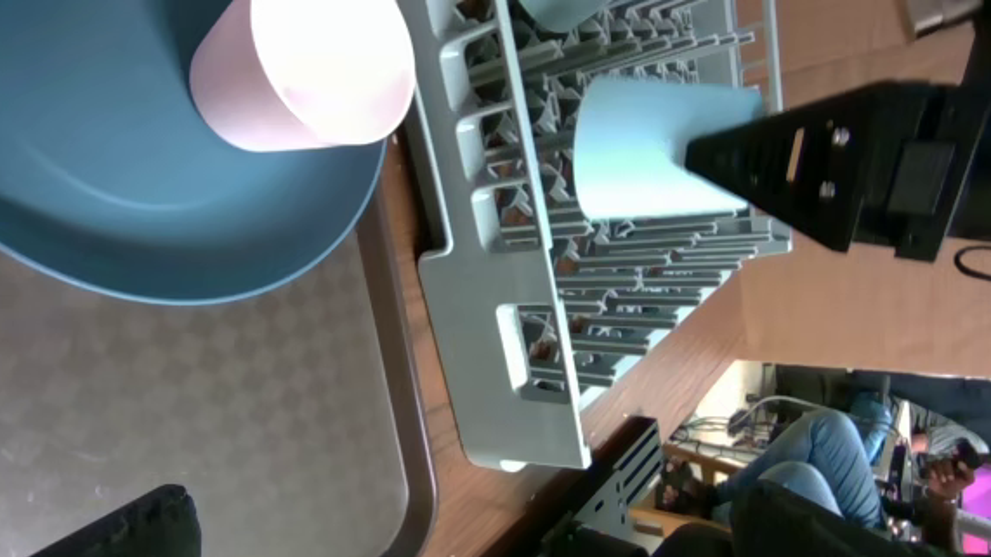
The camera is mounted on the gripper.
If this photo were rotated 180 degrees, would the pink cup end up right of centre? Yes
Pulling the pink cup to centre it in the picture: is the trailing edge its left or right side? Left
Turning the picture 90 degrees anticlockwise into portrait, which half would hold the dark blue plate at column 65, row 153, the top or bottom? Bottom
